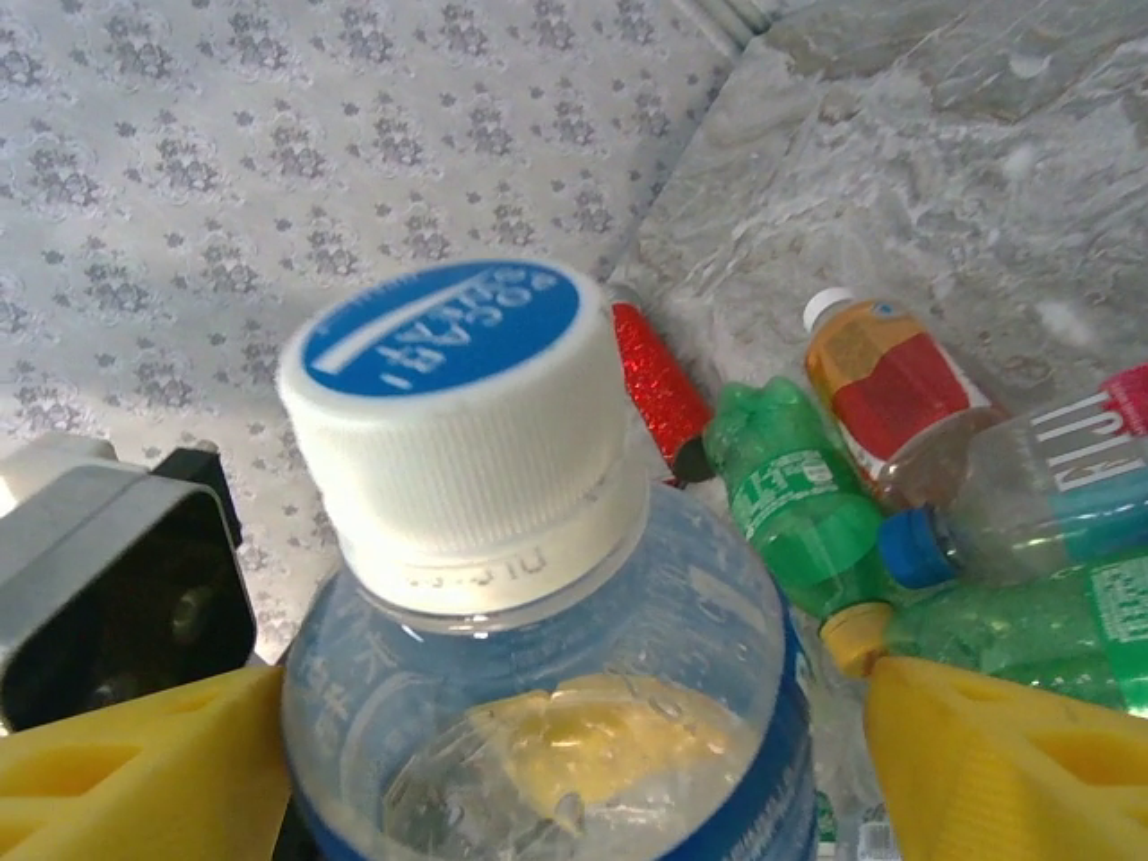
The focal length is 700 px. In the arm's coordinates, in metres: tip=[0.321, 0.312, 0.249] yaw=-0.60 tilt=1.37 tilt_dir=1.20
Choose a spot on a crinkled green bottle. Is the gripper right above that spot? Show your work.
Crinkled green bottle: at (790, 503)
Going straight down, the gripper lands at: (584, 696)
Error right in the picture ≈ -0.044 m, ignoring height (the point only appears right of the landing spot because of the viewpoint)
Error up in the picture ≈ 0.155 m
Picture right, in the arm's axes = (cos(yaw), sin(yaw)) = (cos(-0.60), sin(-0.60)) = (0.825, -0.565)
Picture up, in the arm's axes = (-sin(yaw), cos(yaw)) = (0.565, 0.825)
Move = error right × picture right + error up × picture up = -0.044 × (0.825, -0.565) + 0.155 × (0.565, 0.825) = (0.051, 0.153) m
Target = tip + move = (0.321, 0.312) + (0.051, 0.153) = (0.372, 0.465) m
Distance to move = √(0.051² + 0.153²) = 0.161 m
Lined up (within 0.02 m)? 0.161 ≥ 0.02, so no
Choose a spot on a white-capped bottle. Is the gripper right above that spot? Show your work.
White-capped bottle: at (521, 610)
Going straight down, the gripper lands at: (584, 696)
Error right in the picture ≈ 0.013 m, ignoring height (the point only appears left of the landing spot because of the viewpoint)
Error up in the picture ≈ -0.002 m
Picture right, in the arm's axes = (cos(yaw), sin(yaw)) = (cos(-0.60), sin(-0.60)) = (0.825, -0.565)
Picture up, in the arm's axes = (-sin(yaw), cos(yaw)) = (0.565, 0.825)
Move = error right × picture right + error up × picture up = 0.013 × (0.825, -0.565) + (-0.002) × (0.565, 0.825) = (0.010, -0.009) m
Target = tip + move = (0.321, 0.312) + (0.010, -0.009) = (0.331, 0.303) m
Distance to move = √(0.010² + (-0.009)²) = 0.013 m
Lined up (within 0.02 m)? 0.013 < 0.02, so yes
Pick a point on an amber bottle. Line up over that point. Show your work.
Amber bottle: at (888, 386)
Going straight down, the gripper lands at: (584, 696)
Error right in the picture ≈ 0.014 m
Error up in the picture ≈ 0.179 m
Picture right, in the arm's axes = (cos(yaw), sin(yaw)) = (cos(-0.60), sin(-0.60)) = (0.825, -0.565)
Picture up, in the arm's axes = (-sin(yaw), cos(yaw)) = (0.565, 0.825)
Move = error right × picture right + error up × picture up = 0.014 × (0.825, -0.565) + 0.179 × (0.565, 0.825) = (0.113, 0.140) m
Target = tip + move = (0.321, 0.312) + (0.113, 0.140) = (0.434, 0.452) m
Distance to move = √(0.113² + 0.140²) = 0.180 m
Already lined up (within 0.02 m)? 0.180 ≥ 0.02, so no
